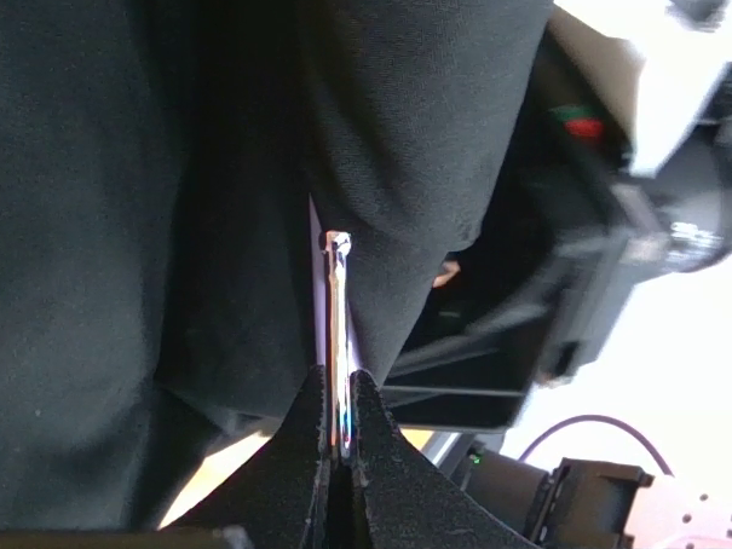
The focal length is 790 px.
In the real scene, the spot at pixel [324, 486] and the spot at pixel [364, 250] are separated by 9.2 centimetres, point to point.
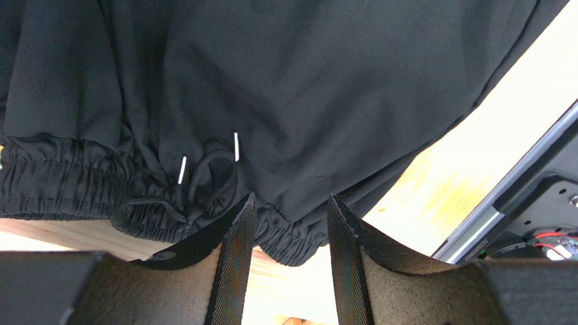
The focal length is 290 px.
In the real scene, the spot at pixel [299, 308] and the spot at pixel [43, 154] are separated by 28.1 centimetres, point to point.
